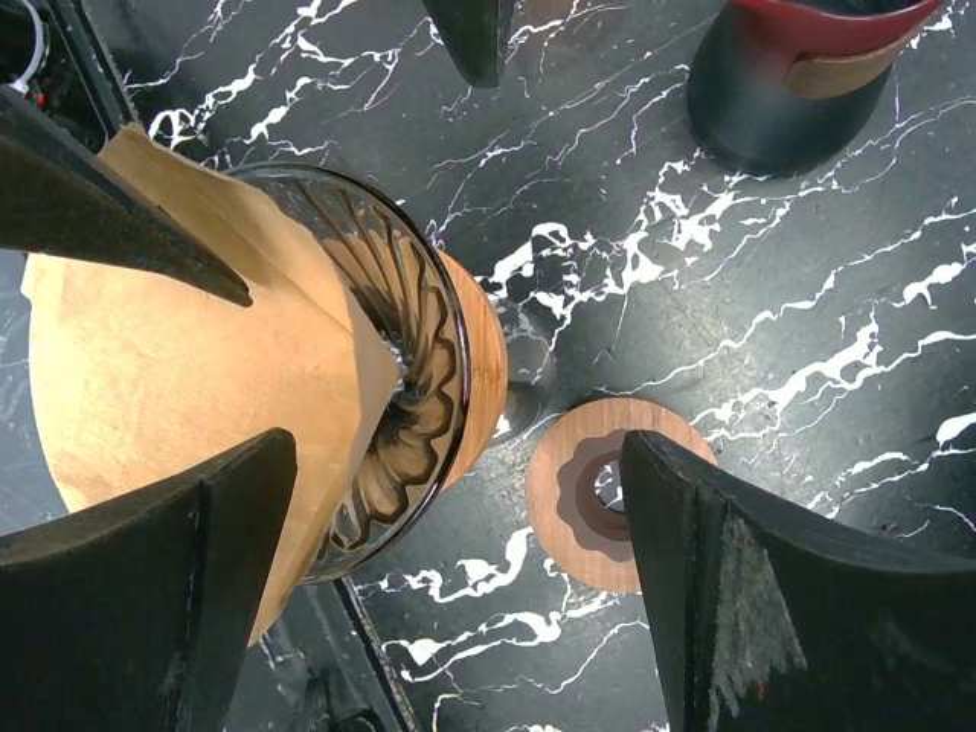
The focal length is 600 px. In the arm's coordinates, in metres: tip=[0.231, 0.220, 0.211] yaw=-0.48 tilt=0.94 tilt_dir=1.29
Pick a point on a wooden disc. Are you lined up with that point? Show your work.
Wooden disc: pixel (584, 441)
Where the gripper would land if it went straight down: (456, 439)
Error right in the image ≈ 0.017 m
Error up in the image ≈ -0.014 m
Image right, in the arm's axes = (cos(yaw), sin(yaw)) = (cos(-0.48), sin(-0.48)) = (0.887, -0.462)
Image up, in the arm's axes = (-sin(yaw), cos(yaw)) = (0.462, 0.887)
Move = error right × image right + error up × image up = 0.017 × (0.887, -0.462) + (-0.014) × (0.462, 0.887) = (0.009, -0.020) m
Goal = tip + move = (0.231, 0.220) + (0.009, -0.020) = (0.240, 0.200) m
Distance to move = √(0.009² + (-0.020)²) = 0.022 m
Lined up (within 0.02 m)? 0.022 ≥ 0.02, so no
